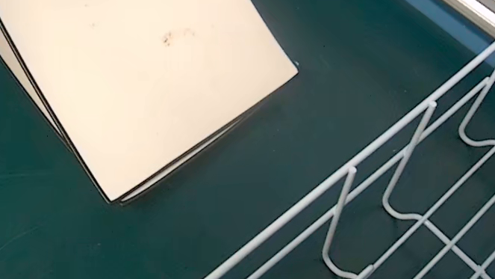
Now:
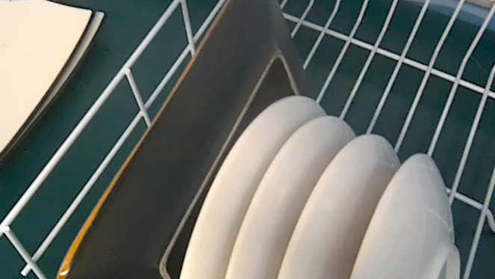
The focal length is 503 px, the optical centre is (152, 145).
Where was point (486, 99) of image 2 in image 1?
out of view
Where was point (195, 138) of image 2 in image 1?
out of view
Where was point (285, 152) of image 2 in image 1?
out of view
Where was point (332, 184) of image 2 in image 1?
out of view
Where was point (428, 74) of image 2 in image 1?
out of view
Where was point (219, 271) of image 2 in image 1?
out of view
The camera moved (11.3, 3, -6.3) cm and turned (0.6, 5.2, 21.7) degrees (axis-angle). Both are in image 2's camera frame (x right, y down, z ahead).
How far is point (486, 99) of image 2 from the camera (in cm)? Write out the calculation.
Same point in image 1: out of view, so can't triangulate
Estimated depth: about 46.1 cm
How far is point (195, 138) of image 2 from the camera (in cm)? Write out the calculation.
Same point in image 1: out of view, so can't triangulate
Estimated depth: about 24.5 cm
